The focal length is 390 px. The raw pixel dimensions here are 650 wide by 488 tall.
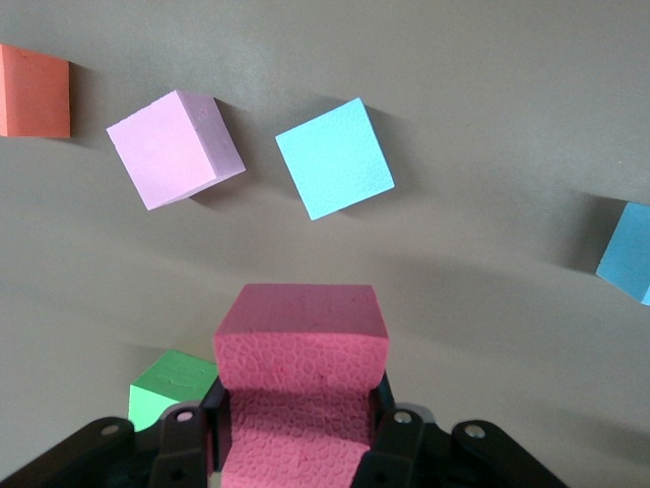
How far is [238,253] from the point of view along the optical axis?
1.139 ft

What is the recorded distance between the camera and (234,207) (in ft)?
1.10

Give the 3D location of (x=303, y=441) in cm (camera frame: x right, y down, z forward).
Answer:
(-0.9, 6.7, 13.6)

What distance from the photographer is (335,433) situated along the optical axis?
0.444ft

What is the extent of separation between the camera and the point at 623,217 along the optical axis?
292 millimetres

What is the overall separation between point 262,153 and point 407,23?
14.4 cm

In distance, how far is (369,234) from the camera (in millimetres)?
326

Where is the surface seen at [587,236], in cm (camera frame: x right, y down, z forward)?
(20.1, -0.9, 30.3)

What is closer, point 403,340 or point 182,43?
point 182,43

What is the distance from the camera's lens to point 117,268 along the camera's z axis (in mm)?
369

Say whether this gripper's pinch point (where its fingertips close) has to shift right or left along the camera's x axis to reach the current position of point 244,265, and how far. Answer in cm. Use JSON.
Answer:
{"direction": "left", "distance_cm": 6.4}

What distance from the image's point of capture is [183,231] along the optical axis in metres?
0.35

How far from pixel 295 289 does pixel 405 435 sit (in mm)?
75

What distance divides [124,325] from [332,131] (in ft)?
0.94

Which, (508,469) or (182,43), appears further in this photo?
(182,43)

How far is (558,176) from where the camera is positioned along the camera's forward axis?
0.29 meters

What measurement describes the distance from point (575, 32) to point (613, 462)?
362 mm

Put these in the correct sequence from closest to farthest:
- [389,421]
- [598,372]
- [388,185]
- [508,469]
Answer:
[508,469] < [389,421] < [388,185] < [598,372]

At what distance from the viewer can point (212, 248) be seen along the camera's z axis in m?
0.35

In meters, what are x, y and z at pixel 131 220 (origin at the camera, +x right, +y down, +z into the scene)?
(-0.177, -0.025, 0.353)

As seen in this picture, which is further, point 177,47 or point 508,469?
point 177,47

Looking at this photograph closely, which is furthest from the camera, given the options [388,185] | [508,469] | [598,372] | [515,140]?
[598,372]

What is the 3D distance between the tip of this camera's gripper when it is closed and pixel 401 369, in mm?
212

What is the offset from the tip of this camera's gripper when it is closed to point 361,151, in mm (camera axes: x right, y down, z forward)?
(31, -123, 85)

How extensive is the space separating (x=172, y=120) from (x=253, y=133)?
70mm

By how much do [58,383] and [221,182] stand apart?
296 mm

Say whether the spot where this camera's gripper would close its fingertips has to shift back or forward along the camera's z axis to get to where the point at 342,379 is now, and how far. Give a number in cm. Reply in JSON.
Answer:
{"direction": "back", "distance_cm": 3.3}
